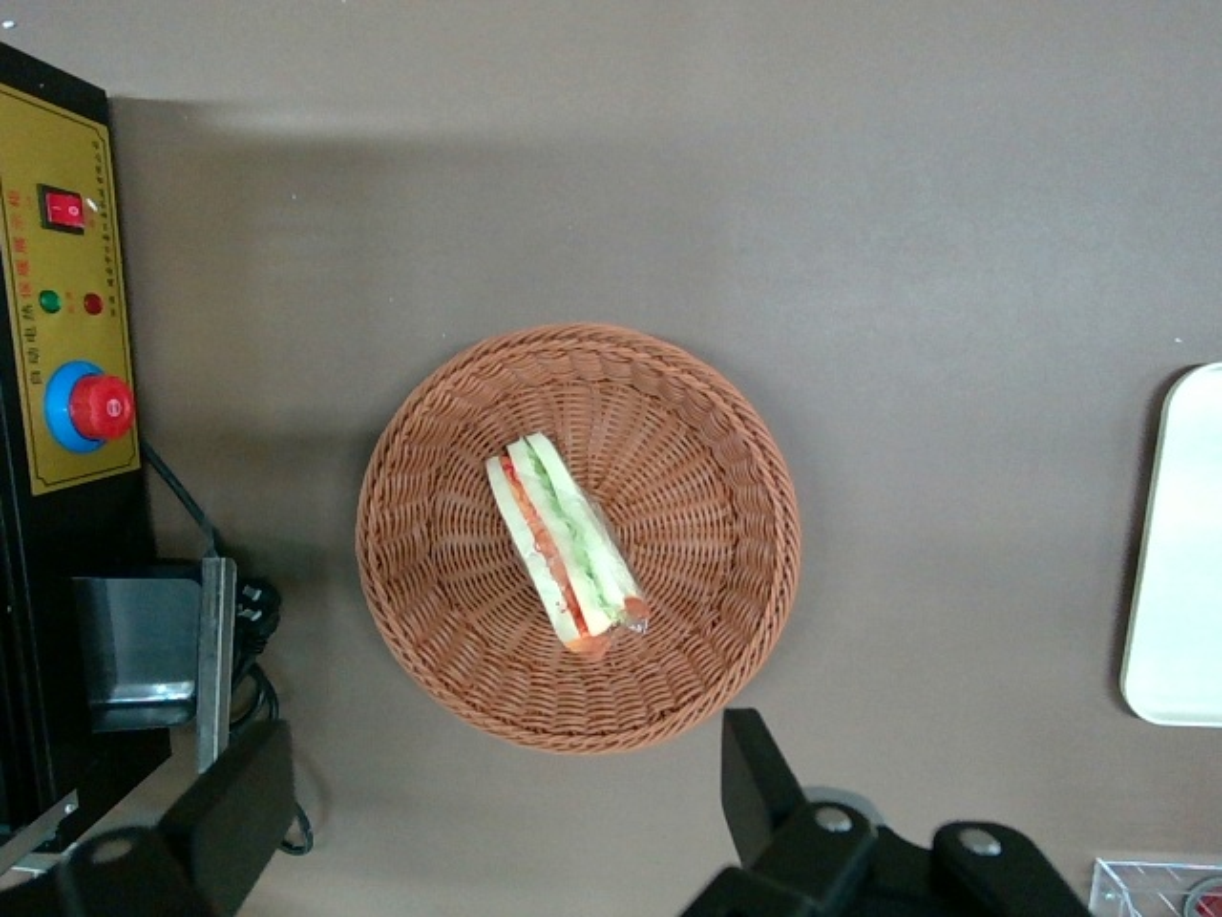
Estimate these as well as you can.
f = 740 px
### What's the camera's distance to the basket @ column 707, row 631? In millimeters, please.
~533 mm

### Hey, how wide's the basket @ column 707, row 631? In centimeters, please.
~29.1 cm

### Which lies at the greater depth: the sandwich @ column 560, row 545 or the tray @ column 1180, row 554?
the tray

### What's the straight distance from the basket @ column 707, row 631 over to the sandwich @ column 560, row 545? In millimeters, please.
~148 mm

